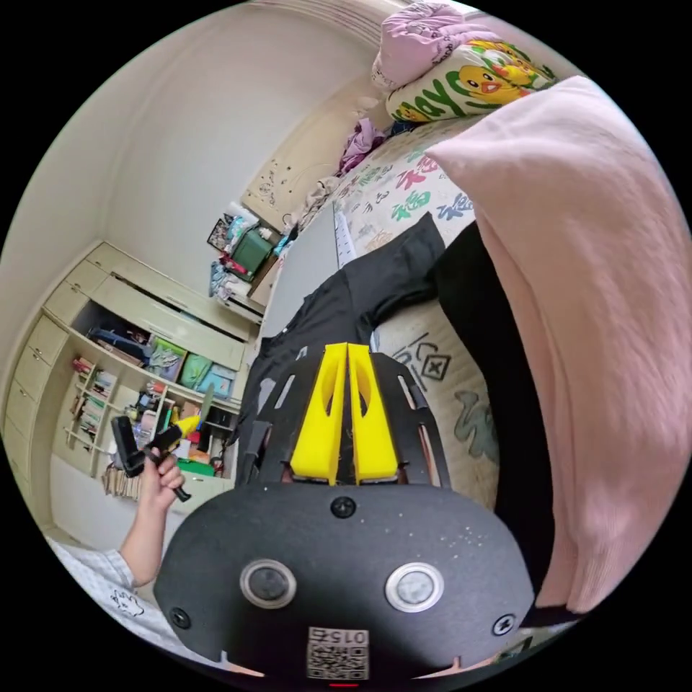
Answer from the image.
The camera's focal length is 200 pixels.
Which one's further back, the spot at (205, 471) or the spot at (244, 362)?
spot at (244, 362)

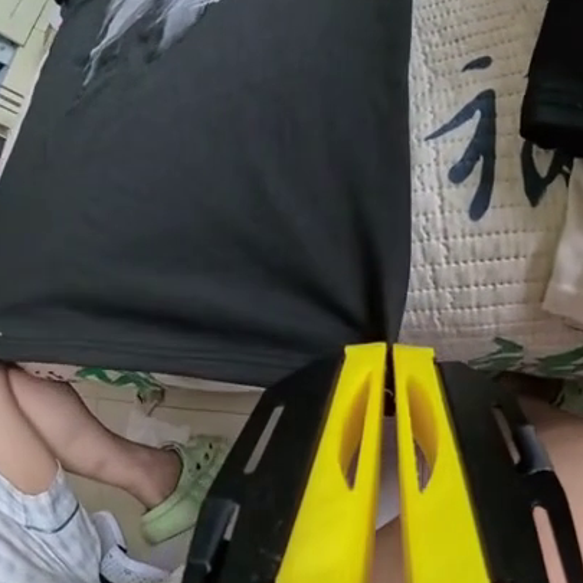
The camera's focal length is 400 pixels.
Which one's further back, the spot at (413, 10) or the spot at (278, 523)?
spot at (413, 10)

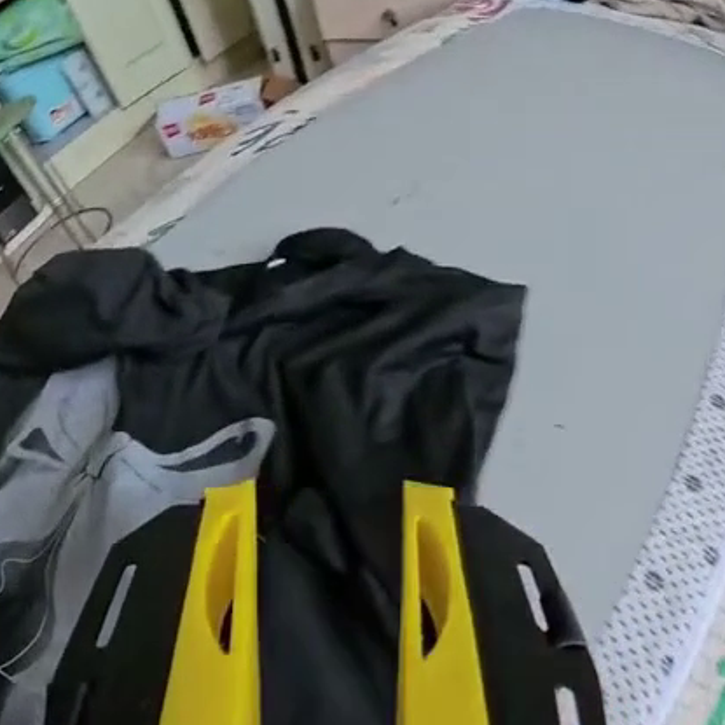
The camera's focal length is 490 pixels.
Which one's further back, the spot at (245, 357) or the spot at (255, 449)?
spot at (245, 357)

